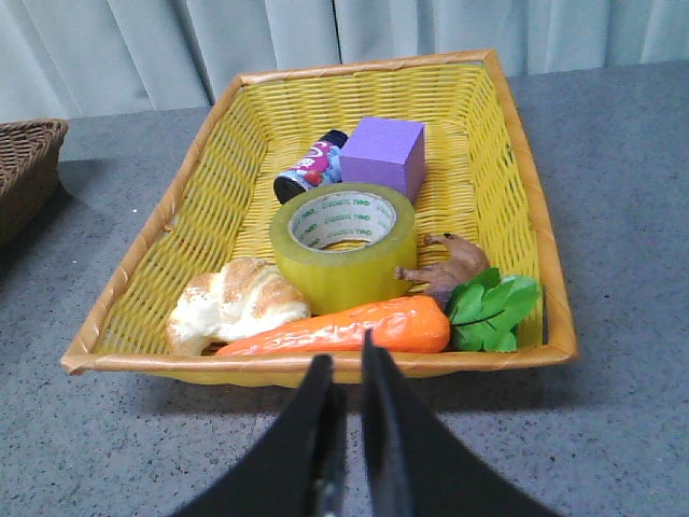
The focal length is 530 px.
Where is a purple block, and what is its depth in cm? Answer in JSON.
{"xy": [383, 153], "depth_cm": 44.7}
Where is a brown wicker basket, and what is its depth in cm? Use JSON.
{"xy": [19, 199], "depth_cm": 52.4}
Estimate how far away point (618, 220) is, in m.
0.441
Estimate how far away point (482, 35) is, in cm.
65.8
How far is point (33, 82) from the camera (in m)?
0.762
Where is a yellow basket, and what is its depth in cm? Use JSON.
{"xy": [481, 194], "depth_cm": 45.5}
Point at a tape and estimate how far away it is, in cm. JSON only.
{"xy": [331, 218], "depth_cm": 44.2}
